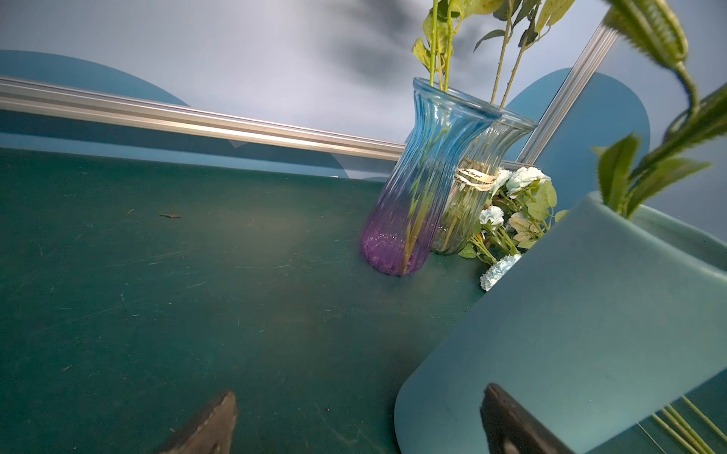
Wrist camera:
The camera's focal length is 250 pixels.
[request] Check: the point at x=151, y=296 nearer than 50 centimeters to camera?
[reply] Yes
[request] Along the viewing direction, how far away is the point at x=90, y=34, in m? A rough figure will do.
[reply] About 0.33 meters.
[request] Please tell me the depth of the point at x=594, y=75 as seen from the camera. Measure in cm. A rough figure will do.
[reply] 58 centimeters from the camera.
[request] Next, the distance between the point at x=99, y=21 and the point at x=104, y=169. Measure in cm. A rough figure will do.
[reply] Approximately 18 centimeters.
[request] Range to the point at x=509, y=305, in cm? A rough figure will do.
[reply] Close to 13 centimeters.
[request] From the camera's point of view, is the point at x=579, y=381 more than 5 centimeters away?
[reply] Yes
